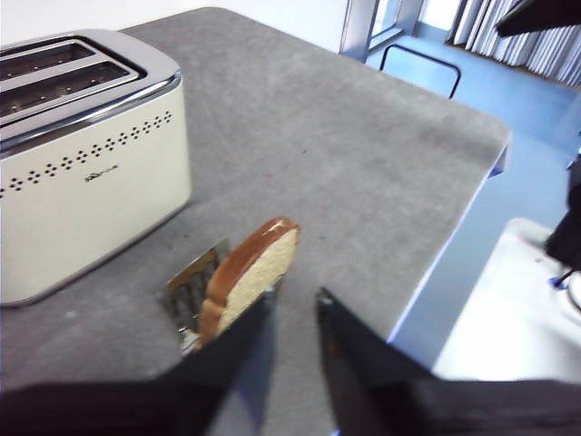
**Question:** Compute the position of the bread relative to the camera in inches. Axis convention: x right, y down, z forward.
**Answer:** (-1.0, 1.2, 12.3)

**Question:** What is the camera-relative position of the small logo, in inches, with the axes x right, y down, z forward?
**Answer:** (-7.0, -1.4, 14.2)

